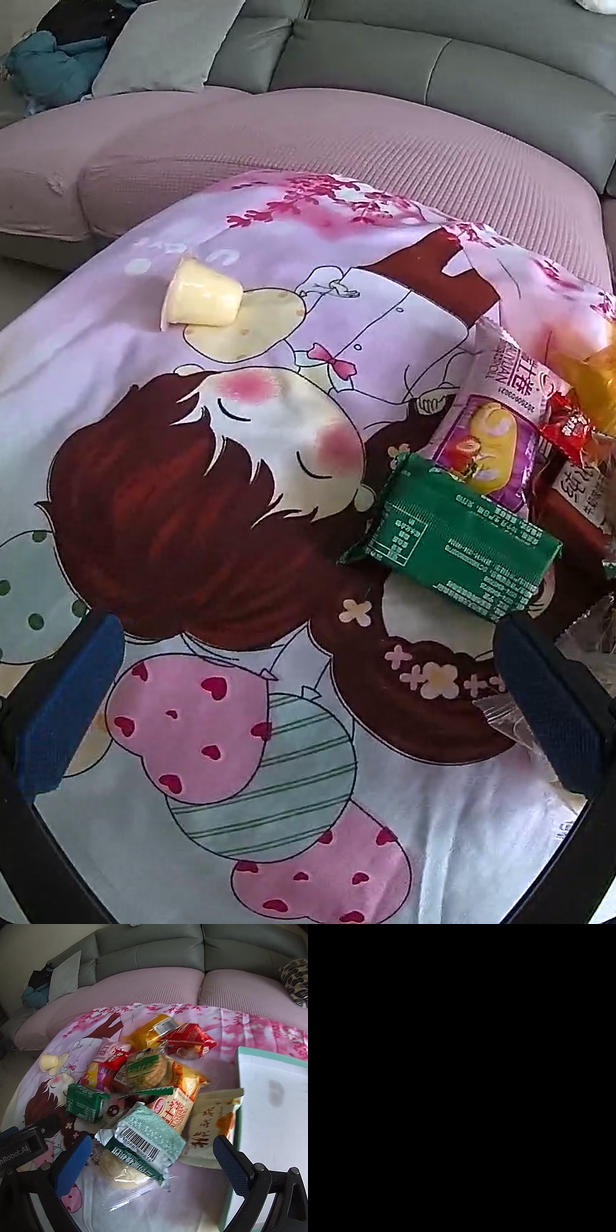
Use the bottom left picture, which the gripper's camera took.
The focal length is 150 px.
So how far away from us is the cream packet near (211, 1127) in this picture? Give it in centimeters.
13.6 cm
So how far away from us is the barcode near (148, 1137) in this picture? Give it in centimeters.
11.3 cm
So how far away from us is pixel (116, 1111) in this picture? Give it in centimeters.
20.0 cm
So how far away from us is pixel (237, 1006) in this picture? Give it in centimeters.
32.5 cm
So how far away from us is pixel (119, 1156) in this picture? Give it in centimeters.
10.8 cm
